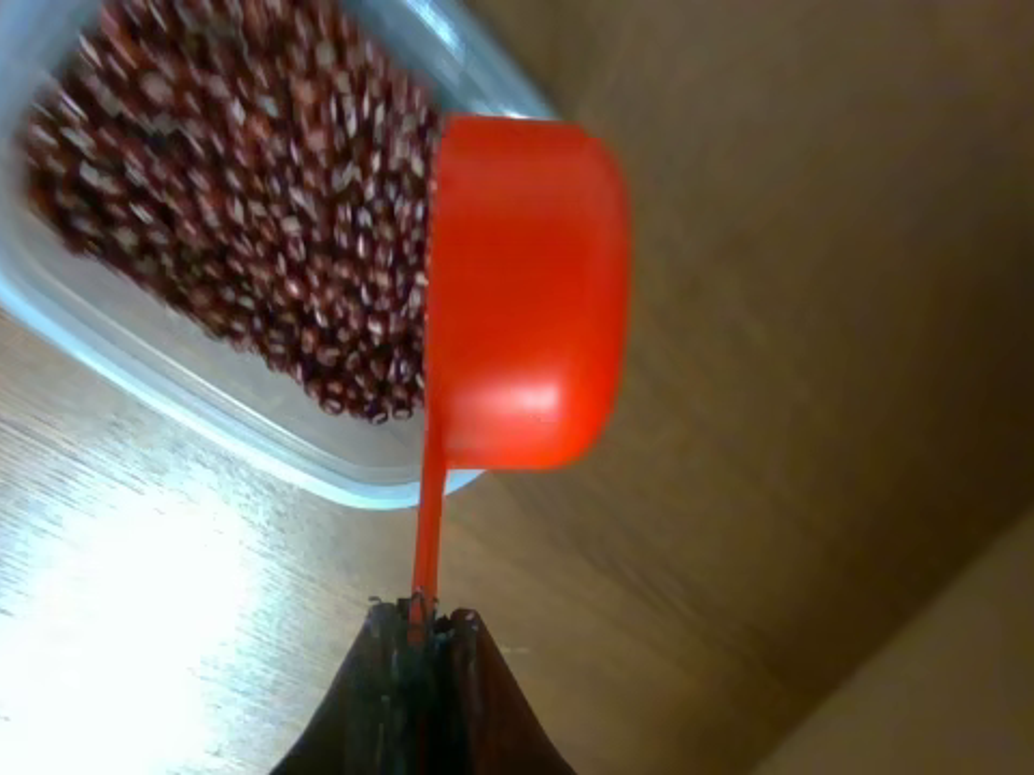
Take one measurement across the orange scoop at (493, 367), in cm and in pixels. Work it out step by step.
True size ≈ 2.8 cm
Opposite edges: (426, 364), (617, 374)
Size in pixels = √((617 − 426)² + (374 − 364)²) = 191 px
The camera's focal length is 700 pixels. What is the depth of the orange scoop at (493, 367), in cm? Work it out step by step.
Depth = focal length × true size ÷ size in pixels = 700 × 2.8 ÷ 191 = 10.3 cm
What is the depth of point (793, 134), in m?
0.290
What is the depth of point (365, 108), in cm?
18.6
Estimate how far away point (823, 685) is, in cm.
49.6
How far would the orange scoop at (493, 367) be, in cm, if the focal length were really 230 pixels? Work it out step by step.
Depth = focal length × true size ÷ size in pixels = 230 × 2.8 ÷ 191 = 3.4 cm
